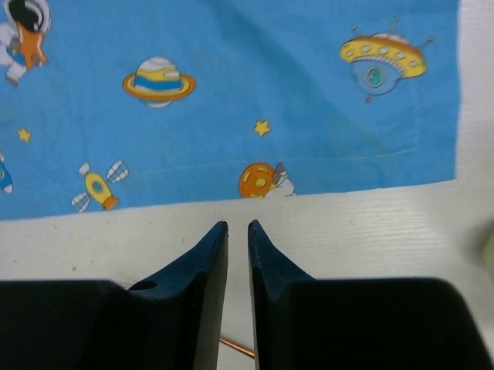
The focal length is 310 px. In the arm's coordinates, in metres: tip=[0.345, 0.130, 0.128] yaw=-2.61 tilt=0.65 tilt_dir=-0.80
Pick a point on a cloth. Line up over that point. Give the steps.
Cloth: pixel (153, 102)
Where the gripper would land: (265, 180)
Gap right in the picture ≈ -0.088 m
Gap up in the picture ≈ 0.063 m
Picture right, in the arm's axes = (cos(yaw), sin(yaw)) = (cos(-2.61), sin(-2.61)) = (-0.862, -0.507)
Picture up, in the arm's axes = (-sin(yaw), cos(yaw)) = (0.507, -0.862)
Move = gap right · picture right + gap up · picture up = -0.088 · (-0.862, -0.507) + 0.063 · (0.507, -0.862) = (0.108, -0.010) m
Goal = tip + move = (0.345, 0.130) + (0.108, -0.010) = (0.453, 0.120) m
Length of the move = √(0.108² + (-0.010)²) = 0.108 m
Lined up before moving (within 0.02 m)? 0.108 ≥ 0.02, so no
